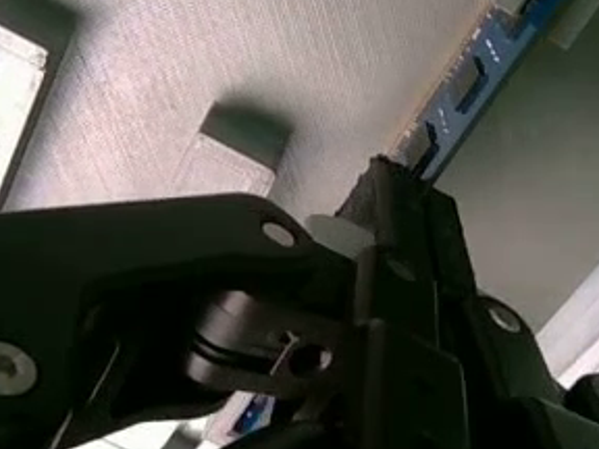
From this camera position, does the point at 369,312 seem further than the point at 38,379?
Yes

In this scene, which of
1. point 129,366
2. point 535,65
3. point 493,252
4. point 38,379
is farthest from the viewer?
point 493,252

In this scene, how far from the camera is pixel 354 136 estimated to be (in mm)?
170

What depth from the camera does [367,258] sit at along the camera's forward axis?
12.2 centimetres

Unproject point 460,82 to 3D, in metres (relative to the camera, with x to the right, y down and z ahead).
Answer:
(0.030, -0.026, 0.153)

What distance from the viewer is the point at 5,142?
166 millimetres

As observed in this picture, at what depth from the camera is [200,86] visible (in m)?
0.17

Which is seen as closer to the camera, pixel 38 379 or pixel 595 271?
pixel 38 379

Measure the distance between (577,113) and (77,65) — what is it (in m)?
0.10

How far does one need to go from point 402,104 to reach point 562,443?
8.8 centimetres

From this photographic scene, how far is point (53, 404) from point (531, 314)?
13.7 centimetres

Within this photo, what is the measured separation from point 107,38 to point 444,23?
0.213 ft

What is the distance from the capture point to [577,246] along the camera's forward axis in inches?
7.02

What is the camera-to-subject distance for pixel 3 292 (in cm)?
8.3

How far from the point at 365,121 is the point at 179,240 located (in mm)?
73

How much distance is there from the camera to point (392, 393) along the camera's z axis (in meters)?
0.09

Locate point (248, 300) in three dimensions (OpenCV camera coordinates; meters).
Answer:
(-0.007, 0.010, 0.108)

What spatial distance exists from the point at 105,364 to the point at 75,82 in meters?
0.09

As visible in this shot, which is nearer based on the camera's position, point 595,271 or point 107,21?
point 107,21

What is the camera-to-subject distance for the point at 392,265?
0.12 meters

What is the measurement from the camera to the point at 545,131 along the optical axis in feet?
0.55

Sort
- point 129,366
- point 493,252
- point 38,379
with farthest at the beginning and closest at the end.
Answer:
point 493,252 > point 129,366 > point 38,379

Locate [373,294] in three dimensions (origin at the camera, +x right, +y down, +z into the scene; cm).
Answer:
(1.0, 1.0, 11.2)
